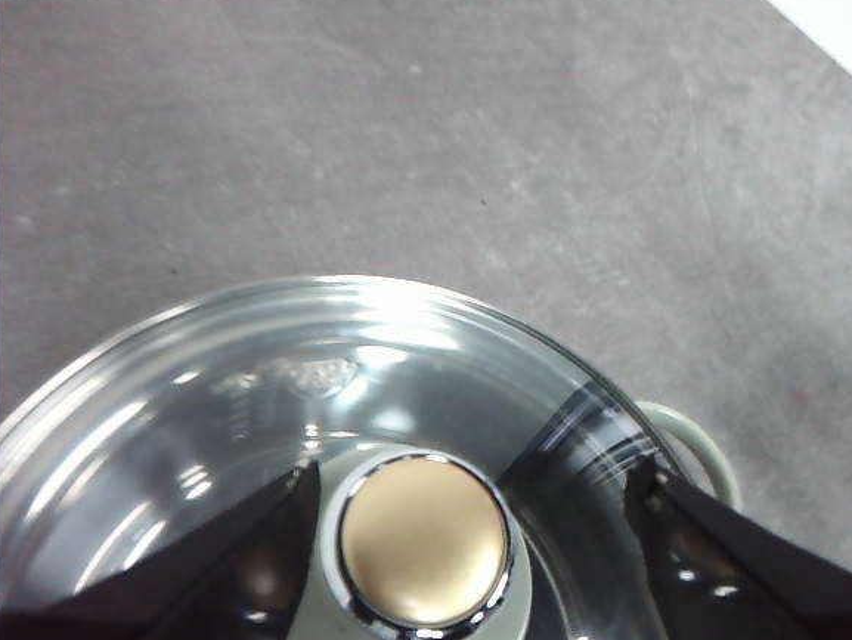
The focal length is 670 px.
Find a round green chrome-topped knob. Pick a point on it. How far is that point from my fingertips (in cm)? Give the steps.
Where the fingertips would meet: pixel (476, 481), depth ~ 13.3 cm
Round green chrome-topped knob: pixel (424, 541), depth ~ 15.3 cm
Ahead = object depth - fingertip depth = 15.3 - 13.3 = 2.0 cm
Right of the fingertips ~ -1.2 cm
Down from the fingertips ~ 1.8 cm
Distance = sqrt(ahead**2 + right**2 + down**2) = sqrt(2.0**2 + (-1.2)**2 + 1.8**2) = 2.9 cm
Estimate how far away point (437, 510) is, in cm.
15.9
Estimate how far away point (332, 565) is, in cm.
14.8
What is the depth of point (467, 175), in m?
0.525
